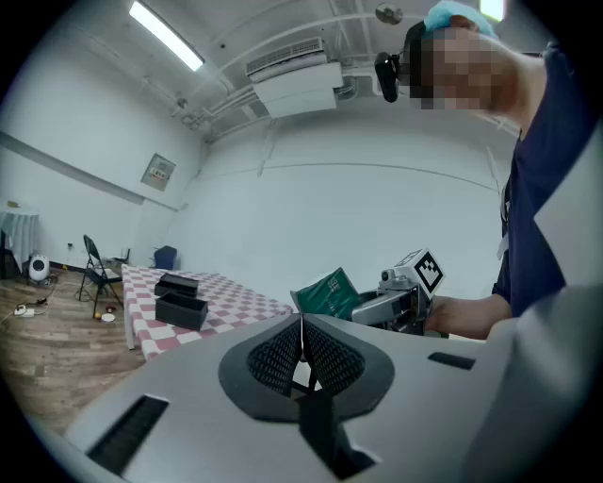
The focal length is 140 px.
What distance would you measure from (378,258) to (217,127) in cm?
336.8

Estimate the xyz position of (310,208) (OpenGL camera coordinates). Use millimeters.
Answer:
(91, 316, -1281)

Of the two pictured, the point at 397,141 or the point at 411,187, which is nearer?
the point at 411,187

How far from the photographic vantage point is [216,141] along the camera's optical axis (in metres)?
2.377

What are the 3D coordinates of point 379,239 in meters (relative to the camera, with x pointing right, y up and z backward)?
(0.608, 0.025, -1.017)

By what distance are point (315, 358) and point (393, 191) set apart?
4.373 feet

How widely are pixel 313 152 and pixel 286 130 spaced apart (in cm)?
69.6

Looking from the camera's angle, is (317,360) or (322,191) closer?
(317,360)

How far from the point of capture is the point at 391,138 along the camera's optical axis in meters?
1.118

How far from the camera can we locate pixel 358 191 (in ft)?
3.765

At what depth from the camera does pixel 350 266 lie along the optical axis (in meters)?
1.058

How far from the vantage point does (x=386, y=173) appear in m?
1.086

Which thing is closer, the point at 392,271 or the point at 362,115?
the point at 392,271

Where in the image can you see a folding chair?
(95, 269)

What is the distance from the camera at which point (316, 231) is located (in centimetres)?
121.5

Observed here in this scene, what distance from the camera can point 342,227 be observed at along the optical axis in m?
1.140

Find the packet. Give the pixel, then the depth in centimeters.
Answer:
[325, 293], 17.8 centimeters

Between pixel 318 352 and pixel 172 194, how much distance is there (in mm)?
3242

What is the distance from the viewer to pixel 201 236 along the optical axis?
1.821m
